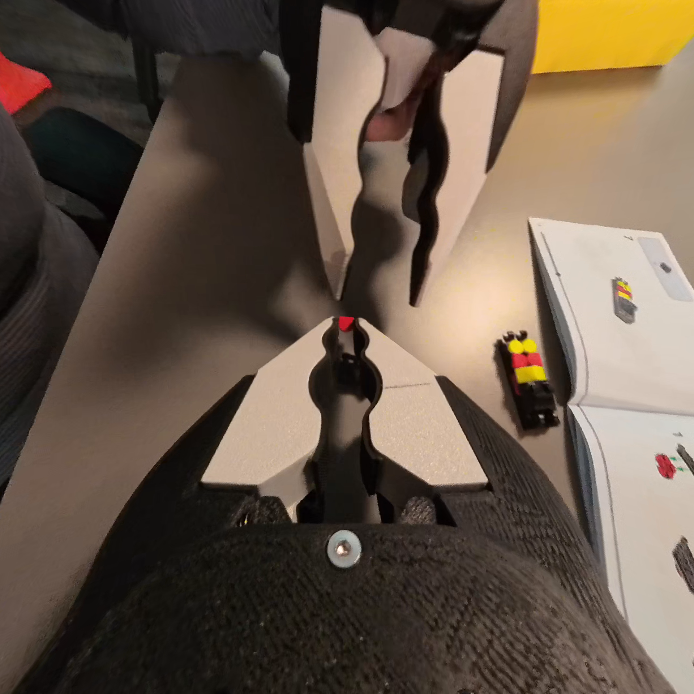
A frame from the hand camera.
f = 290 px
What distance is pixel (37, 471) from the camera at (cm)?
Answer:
13.1 cm.
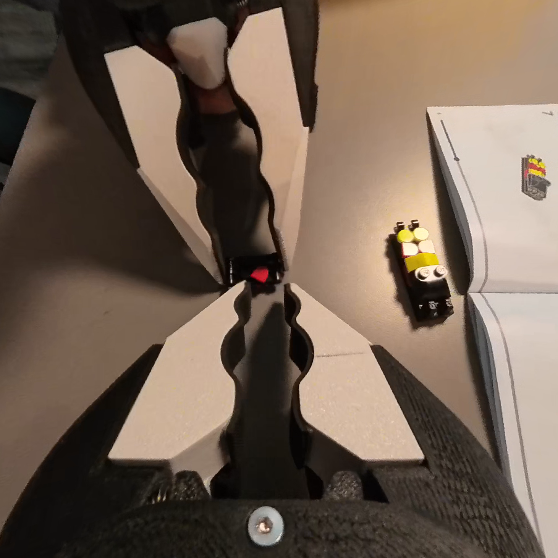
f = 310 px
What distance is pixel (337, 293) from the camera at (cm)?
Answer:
16.3 cm.
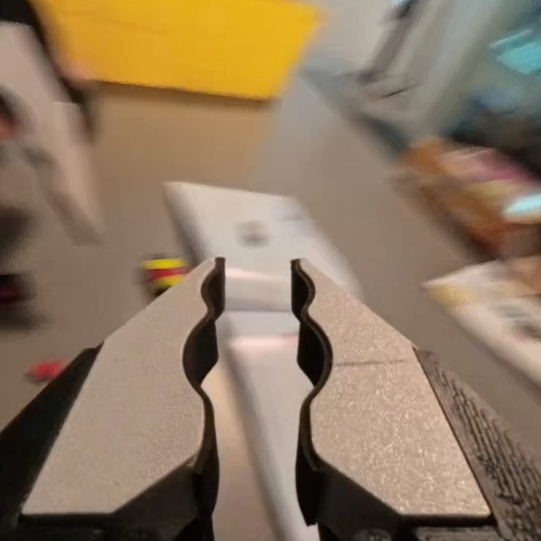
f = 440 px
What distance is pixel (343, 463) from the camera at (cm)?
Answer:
6.9 cm.
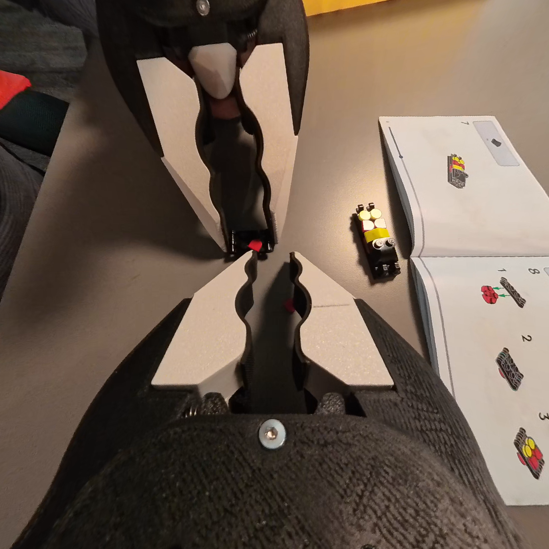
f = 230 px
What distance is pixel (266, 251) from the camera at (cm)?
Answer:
15.7 cm.
